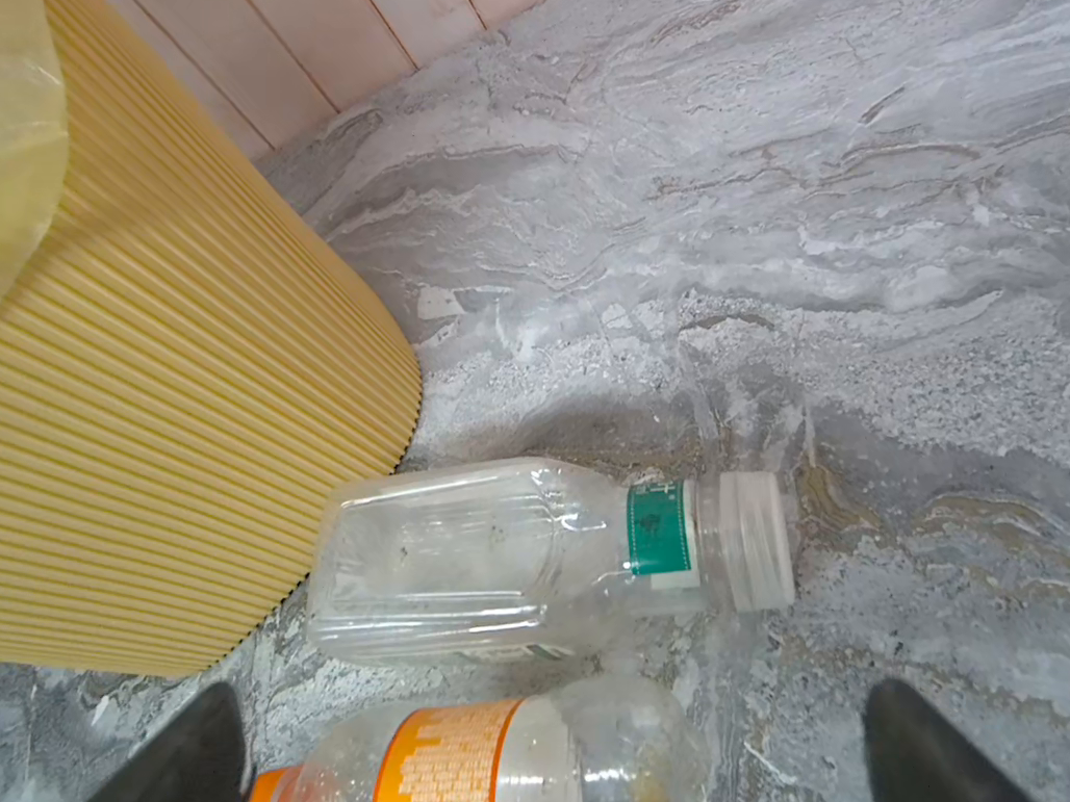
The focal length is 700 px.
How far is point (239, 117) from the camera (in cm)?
58.1
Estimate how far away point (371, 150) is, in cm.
50.7
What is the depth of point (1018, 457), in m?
0.226
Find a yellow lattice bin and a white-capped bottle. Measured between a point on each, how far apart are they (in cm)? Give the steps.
Yellow lattice bin: pixel (82, 509), depth ≈ 24.5 cm
White-capped bottle: pixel (512, 557), depth ≈ 22.8 cm
Gap across the image ≈ 15.2 cm
Depth gap = 24.5 - 22.8 = 1.7 cm
Total distance = √(gap across the image² + depth gap²) = √(15.2² + 1.7²) = 15.3 cm
